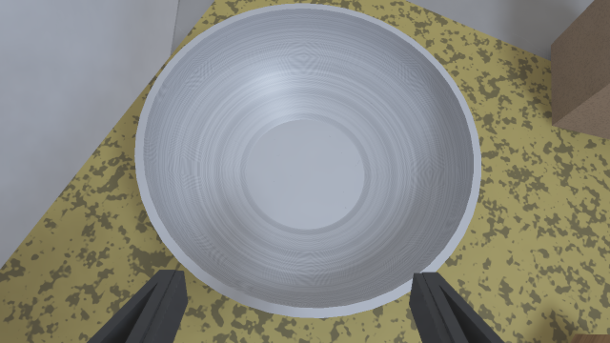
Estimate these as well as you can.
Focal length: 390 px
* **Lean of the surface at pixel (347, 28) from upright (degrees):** 13
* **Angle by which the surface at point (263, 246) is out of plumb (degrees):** 58
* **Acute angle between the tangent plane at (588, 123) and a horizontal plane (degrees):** 90
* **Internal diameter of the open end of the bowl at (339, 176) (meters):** 0.180
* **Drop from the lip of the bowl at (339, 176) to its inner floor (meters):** 0.054
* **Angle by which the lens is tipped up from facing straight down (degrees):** 22
